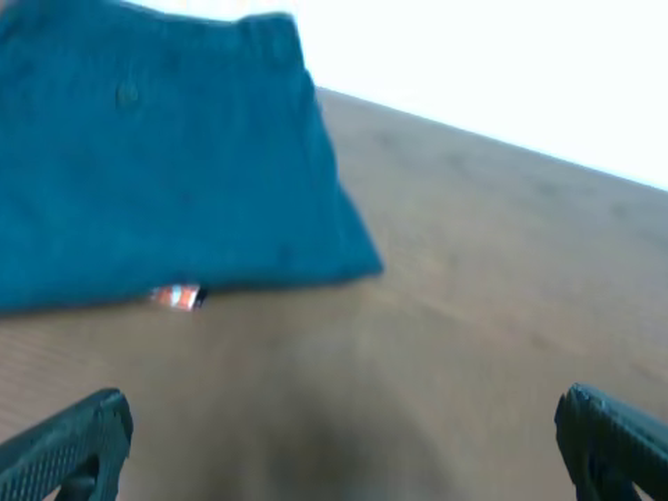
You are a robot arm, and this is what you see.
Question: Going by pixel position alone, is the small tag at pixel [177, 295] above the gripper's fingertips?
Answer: Yes.

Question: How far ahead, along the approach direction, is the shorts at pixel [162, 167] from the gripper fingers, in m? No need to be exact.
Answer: Close to 0.21 meters.

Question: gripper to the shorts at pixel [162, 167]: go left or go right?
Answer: That's left.

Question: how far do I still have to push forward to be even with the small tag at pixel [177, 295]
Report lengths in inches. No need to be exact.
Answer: That'd be 7 inches.

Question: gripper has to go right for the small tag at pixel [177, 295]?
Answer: No.

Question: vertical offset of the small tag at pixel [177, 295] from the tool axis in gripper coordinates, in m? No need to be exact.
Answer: Shift 0.08 meters down.

